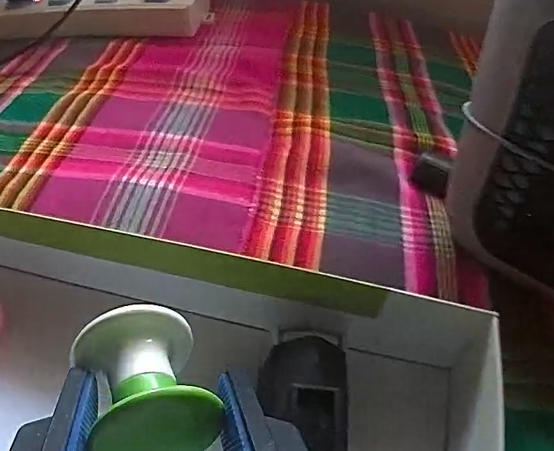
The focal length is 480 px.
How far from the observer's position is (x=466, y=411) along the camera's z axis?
0.445ft

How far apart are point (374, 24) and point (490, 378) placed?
1.111 ft

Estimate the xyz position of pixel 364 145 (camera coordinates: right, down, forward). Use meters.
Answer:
(0.048, -0.042, 0.251)

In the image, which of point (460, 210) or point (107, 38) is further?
point (107, 38)

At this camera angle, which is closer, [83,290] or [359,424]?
[359,424]

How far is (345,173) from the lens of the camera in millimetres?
232

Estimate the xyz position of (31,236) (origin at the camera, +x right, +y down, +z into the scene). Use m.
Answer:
(-0.086, 0.003, 0.152)

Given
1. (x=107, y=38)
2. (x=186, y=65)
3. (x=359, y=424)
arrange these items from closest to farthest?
1. (x=359, y=424)
2. (x=186, y=65)
3. (x=107, y=38)

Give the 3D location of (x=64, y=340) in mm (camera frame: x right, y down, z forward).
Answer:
(-73, 40, 150)

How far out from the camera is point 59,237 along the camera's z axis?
0.491 feet

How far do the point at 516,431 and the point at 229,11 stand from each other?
0.361 m

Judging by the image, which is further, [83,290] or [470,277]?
[470,277]

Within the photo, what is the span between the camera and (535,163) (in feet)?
0.504

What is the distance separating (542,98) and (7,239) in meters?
0.198

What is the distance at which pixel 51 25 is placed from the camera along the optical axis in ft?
1.055

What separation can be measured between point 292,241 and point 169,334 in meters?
0.090

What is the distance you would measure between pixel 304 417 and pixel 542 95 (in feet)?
0.420

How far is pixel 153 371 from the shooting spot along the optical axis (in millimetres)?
106

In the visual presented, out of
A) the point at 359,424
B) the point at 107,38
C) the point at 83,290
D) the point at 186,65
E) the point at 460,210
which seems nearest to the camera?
the point at 359,424

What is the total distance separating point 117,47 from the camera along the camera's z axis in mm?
315

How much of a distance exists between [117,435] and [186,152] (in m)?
0.160

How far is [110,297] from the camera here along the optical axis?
0.164 m

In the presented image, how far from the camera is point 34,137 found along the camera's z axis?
233 millimetres
